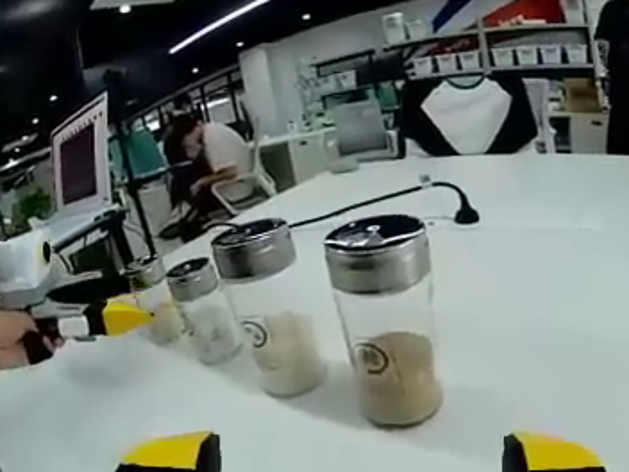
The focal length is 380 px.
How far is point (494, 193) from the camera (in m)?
0.634
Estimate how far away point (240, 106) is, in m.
5.694
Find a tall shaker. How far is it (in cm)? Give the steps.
Pixel: (385, 317)
Endpoints: (342, 325), (433, 317)
Apparent size = sqrt((433 - 342)^2 + (325 - 317)^2) = 91 px
True size: about 4.8 cm
Distance from the camera = focal length * true size / apparent size = 380 * 4.8 / 91 = 20.0 cm
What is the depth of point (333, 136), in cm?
342.3
